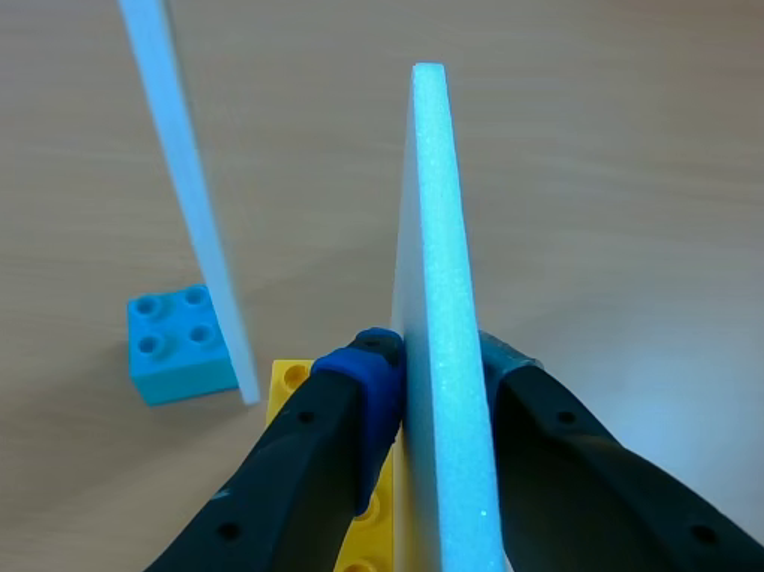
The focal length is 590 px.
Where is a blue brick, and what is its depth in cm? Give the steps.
Pixel: (181, 344)
Endpoints: (165, 295), (187, 397)
Size in the image = √((187 - 165)² + (397 - 295)²) = 104 px
Actual size ≈ 3.5 cm
Distance = focal length × actual size / size in the image = 590 × 3.5 / 104 = 19.9 cm
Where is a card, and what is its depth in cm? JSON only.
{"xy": [446, 333], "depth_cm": 8.5}
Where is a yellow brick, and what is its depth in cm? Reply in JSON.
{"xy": [361, 563], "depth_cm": 13.3}
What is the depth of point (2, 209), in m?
0.252
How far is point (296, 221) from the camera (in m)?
0.254
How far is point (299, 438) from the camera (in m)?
0.085
